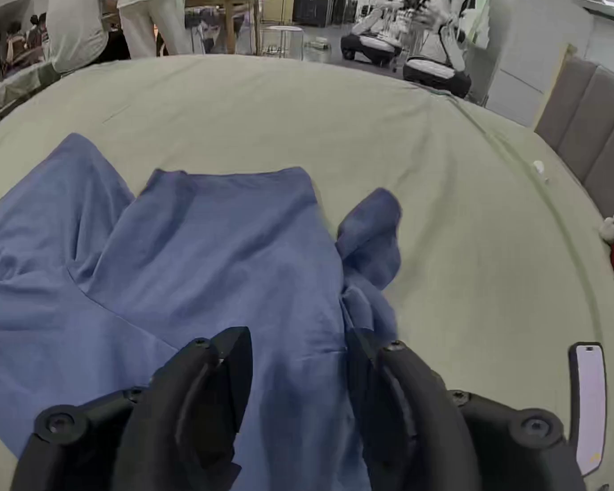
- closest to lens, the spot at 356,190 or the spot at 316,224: the spot at 316,224
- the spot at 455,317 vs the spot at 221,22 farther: the spot at 221,22
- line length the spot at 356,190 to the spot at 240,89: 0.350 m
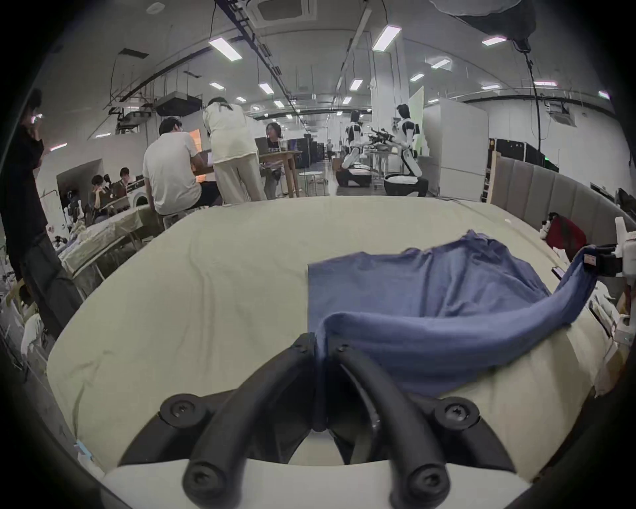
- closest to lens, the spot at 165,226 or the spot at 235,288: the spot at 235,288
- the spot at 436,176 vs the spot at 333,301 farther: the spot at 436,176
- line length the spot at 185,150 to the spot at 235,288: 1.384 m
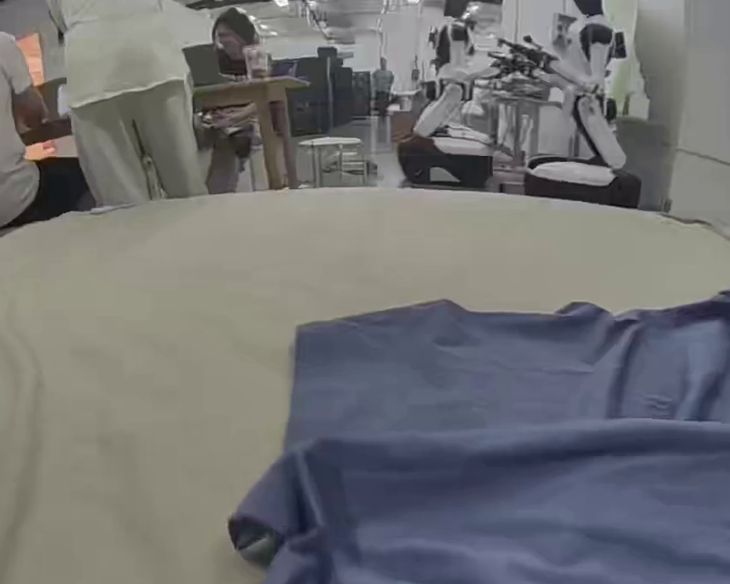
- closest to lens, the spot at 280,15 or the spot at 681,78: the spot at 681,78
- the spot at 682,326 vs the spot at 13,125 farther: the spot at 13,125
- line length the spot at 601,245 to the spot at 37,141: 1.802 m
